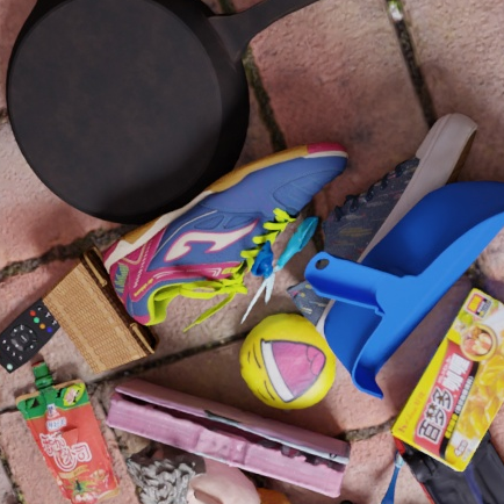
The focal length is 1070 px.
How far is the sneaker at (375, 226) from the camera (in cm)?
93.6
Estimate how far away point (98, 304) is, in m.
0.98
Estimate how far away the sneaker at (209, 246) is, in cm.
95.2
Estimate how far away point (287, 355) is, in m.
0.99
